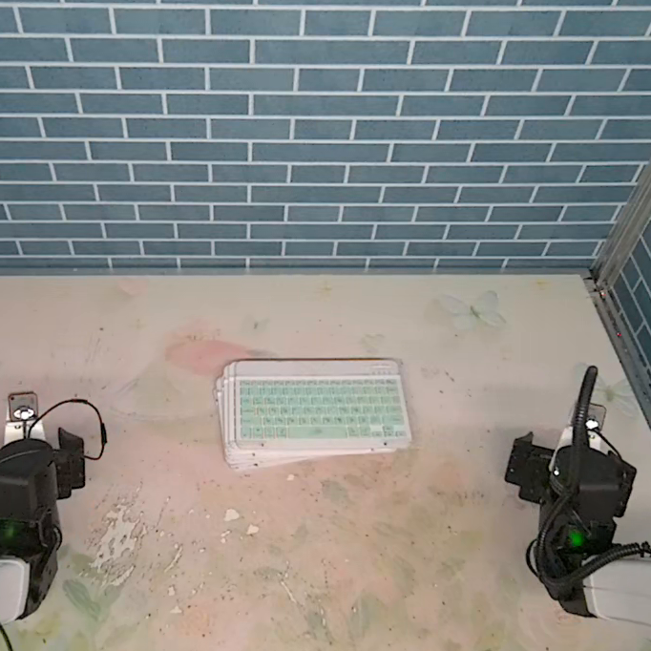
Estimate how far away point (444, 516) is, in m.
0.949
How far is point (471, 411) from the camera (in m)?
1.064
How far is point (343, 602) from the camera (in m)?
0.871
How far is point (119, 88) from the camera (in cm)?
100.0
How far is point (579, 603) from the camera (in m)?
0.680
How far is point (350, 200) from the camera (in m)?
1.154
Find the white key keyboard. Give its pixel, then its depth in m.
(239, 459), 0.986 m
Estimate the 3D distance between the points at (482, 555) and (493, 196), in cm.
57.1
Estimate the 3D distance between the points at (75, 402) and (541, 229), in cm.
85.3
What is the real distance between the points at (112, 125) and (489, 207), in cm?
62.8
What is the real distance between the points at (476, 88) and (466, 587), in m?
0.684
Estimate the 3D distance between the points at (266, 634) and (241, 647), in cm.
3.4
